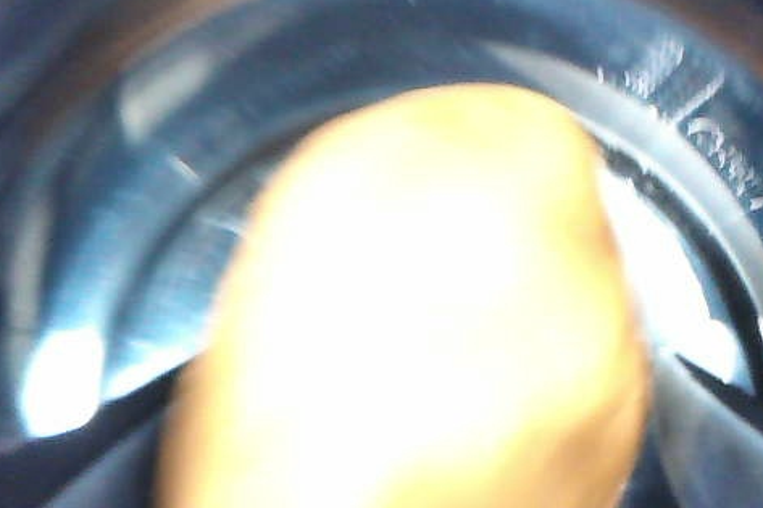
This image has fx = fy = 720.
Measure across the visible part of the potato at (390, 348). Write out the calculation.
Actual span ≈ 5.6 cm
Opposite edges: (204, 348), (646, 348)
Span in the image = 646 - 204 = 442 px
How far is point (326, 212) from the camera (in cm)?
9.0
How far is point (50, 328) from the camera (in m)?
0.15
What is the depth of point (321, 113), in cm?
15.3
